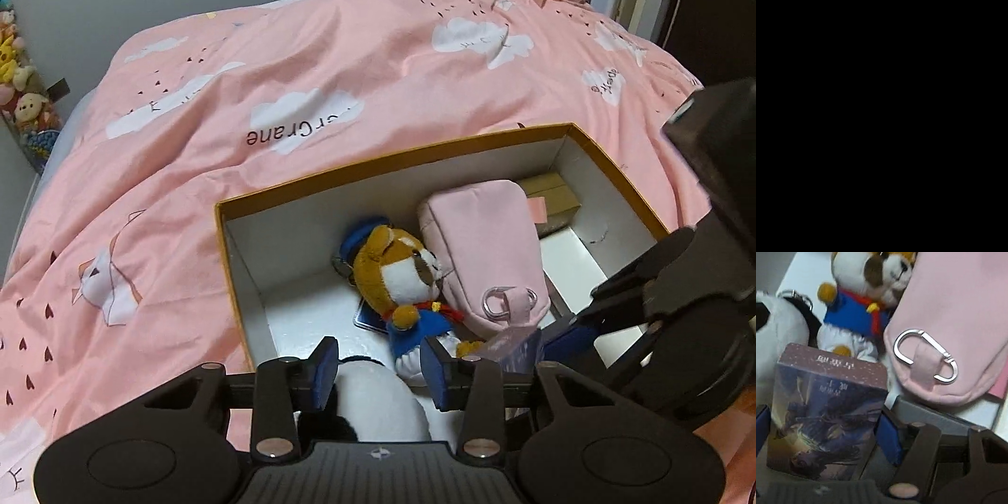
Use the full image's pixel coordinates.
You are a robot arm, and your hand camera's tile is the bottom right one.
Looking through the camera, the spot at pixel (x=864, y=252) is about 17.2cm away.
The direct distance between the card pack @ (x=824, y=410) and the spot at pixel (x=864, y=252) works out to 11.2cm.
Comparing the card pack @ (x=824, y=410) with the dog plush @ (x=864, y=279), the nearer to the camera is the card pack.
The spot at pixel (x=876, y=254) is at a depth of 17.3cm.
Of the spot at pixel (x=881, y=308) and the spot at pixel (x=946, y=328), nearest the camera position is the spot at pixel (x=946, y=328).
Relative to the camera, the spot at pixel (x=932, y=268) sits at a depth of 16.4cm.
The distance from the spot at pixel (x=876, y=254) to the dog plush @ (x=864, y=279) is 1.9cm.
